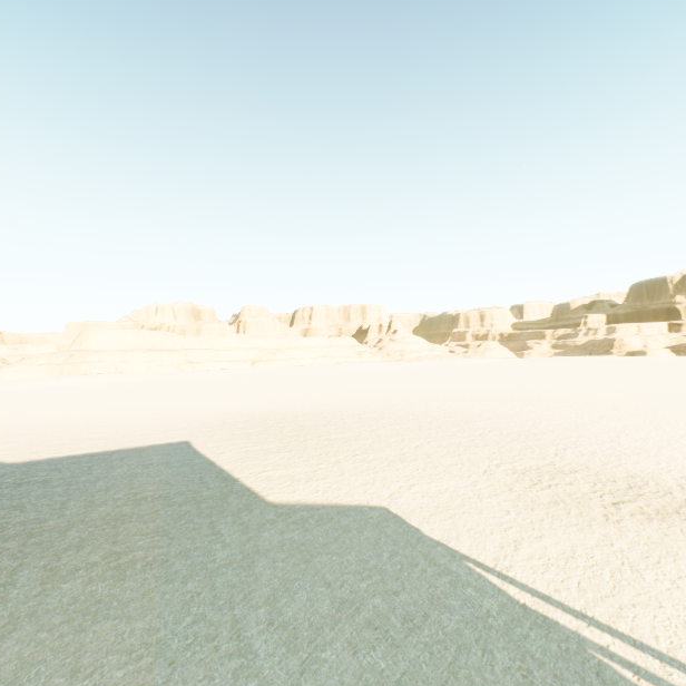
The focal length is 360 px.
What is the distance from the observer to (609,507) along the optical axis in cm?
902

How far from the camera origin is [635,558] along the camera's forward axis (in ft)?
22.5

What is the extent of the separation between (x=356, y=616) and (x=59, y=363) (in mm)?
83122

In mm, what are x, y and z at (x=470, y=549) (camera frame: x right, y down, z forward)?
(2648, 4305, 7385)

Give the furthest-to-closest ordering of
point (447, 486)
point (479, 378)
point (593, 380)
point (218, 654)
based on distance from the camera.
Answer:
point (479, 378) > point (593, 380) > point (447, 486) > point (218, 654)

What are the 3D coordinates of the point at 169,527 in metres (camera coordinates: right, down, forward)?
(-4.25, 4.55, 8.84)

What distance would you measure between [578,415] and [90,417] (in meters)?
31.9

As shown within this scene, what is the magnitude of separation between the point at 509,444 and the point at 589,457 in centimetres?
283

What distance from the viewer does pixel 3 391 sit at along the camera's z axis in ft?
160

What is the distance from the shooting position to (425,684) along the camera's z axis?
14.7 feet

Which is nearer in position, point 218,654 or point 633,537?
point 218,654

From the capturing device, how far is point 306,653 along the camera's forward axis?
5.02 metres

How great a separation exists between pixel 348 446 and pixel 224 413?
502 inches

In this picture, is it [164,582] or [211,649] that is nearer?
[211,649]

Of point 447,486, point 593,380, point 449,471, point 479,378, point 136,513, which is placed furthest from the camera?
point 479,378

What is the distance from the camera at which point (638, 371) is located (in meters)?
48.0

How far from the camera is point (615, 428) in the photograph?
1715 centimetres

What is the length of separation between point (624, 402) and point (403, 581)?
999 inches

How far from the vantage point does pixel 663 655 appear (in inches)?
187

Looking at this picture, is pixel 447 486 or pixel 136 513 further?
pixel 447 486

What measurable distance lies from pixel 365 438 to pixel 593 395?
21.4 metres

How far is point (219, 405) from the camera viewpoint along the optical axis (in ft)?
94.9

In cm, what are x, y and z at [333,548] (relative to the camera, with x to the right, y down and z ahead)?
(-20, 440, 763)
